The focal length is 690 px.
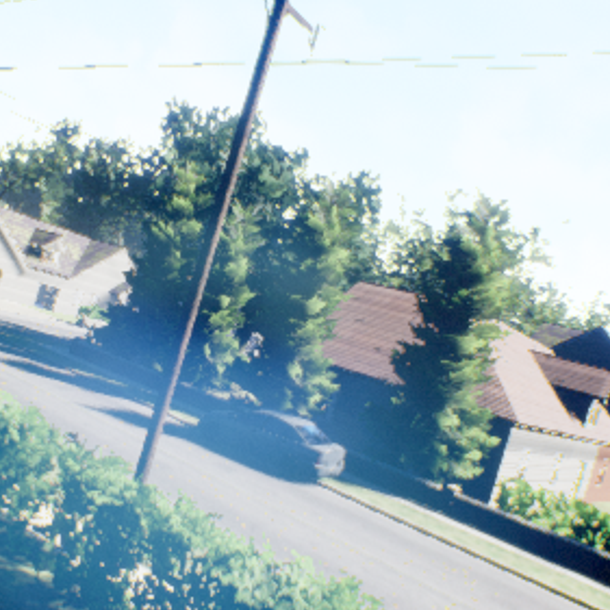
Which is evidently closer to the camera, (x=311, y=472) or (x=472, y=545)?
(x=472, y=545)

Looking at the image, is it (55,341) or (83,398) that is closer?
(83,398)

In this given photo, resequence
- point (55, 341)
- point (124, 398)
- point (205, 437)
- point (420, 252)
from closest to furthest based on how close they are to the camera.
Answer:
point (205, 437) → point (124, 398) → point (55, 341) → point (420, 252)

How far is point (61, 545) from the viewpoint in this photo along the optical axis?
10.0 metres

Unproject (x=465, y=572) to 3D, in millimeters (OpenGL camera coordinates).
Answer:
(3640, -6256, -16653)

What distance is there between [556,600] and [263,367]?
13836 mm

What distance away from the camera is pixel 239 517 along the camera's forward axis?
15003 millimetres

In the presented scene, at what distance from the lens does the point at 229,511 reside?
15230 millimetres

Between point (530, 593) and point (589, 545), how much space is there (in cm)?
474

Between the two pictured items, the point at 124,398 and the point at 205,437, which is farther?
the point at 124,398

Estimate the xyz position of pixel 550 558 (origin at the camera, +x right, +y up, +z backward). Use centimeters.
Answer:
(688, -732, -2079)

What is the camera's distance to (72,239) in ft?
222

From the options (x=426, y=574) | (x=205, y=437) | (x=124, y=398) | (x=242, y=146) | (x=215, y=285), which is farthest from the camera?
(x=215, y=285)

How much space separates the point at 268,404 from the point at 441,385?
6.87 metres

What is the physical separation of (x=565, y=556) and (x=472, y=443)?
14.7 feet

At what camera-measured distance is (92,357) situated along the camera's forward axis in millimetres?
32978

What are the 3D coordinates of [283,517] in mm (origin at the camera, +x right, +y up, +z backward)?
(-576, -4994, -16162)

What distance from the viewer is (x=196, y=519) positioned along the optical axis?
26.6 feet

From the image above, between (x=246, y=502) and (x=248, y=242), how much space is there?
17.4 m

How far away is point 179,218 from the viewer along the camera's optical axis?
33582 mm

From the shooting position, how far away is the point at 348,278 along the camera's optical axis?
39.9 m

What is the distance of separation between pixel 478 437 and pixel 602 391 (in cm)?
1372

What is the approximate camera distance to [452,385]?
24.9 metres
